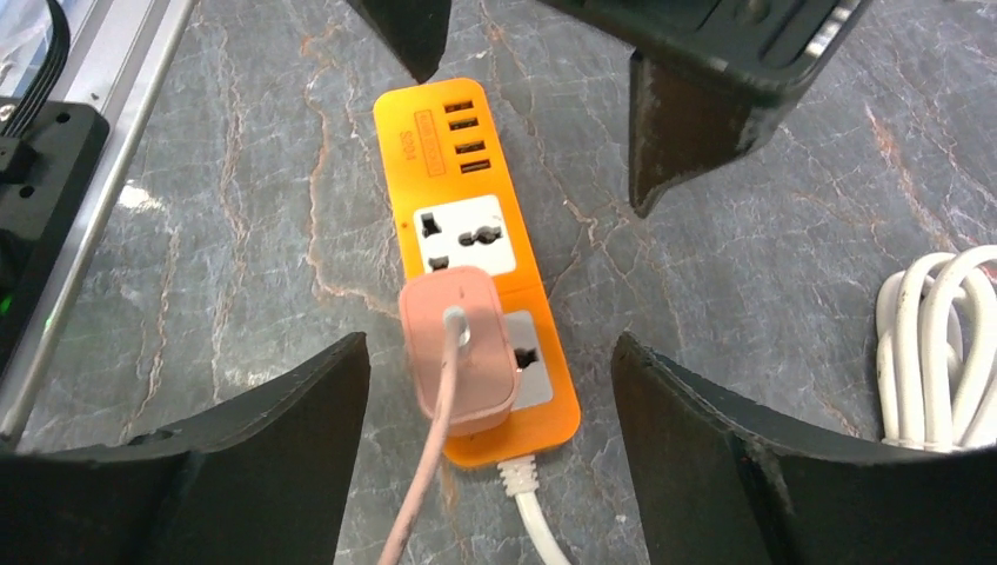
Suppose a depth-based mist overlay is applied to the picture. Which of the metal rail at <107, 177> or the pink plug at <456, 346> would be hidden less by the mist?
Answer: the pink plug
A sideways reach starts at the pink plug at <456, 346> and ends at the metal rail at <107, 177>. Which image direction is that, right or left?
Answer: left
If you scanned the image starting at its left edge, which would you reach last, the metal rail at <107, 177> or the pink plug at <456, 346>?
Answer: the pink plug
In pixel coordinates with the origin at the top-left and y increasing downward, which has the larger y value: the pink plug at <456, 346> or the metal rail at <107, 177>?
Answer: the pink plug
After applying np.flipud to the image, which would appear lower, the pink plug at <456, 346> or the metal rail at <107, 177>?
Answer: the metal rail
